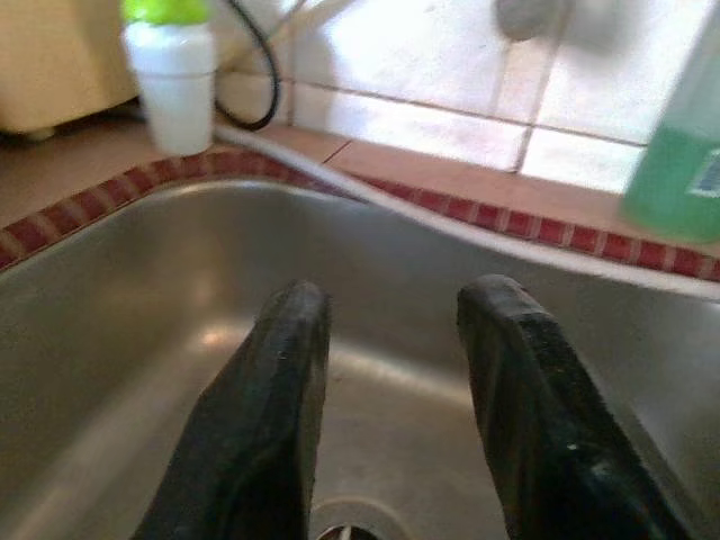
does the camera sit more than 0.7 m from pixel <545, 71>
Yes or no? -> no
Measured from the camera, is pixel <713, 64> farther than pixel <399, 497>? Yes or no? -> no
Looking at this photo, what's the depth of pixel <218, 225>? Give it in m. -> 0.317
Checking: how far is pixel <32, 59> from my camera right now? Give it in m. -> 0.266
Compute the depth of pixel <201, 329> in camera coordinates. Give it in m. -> 0.350
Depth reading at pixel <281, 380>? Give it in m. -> 0.063
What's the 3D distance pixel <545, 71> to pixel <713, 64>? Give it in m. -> 0.094
